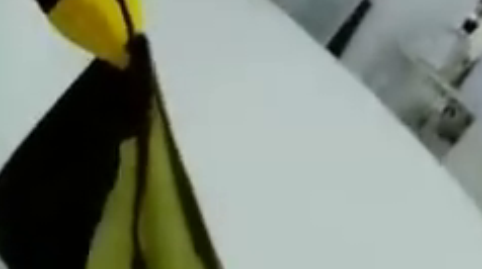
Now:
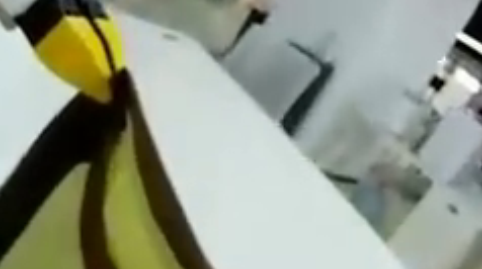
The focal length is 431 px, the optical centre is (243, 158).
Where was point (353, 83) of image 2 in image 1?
[391, 18]
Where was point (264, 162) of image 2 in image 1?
[320, 84]
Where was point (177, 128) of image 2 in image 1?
[229, 46]
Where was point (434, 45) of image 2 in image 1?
out of view
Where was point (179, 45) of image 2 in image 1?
out of view
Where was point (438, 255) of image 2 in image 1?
out of view
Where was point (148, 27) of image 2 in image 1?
out of view
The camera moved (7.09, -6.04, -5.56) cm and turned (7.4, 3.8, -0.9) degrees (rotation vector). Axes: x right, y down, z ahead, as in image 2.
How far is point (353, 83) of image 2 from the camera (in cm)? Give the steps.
Match in image 1: (391, 18)
Lens distortion: too large to triangulate
Depth: about 294.2 cm
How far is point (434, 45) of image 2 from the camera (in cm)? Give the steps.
Match in image 1: out of view, so can't triangulate
Depth: about 314.6 cm
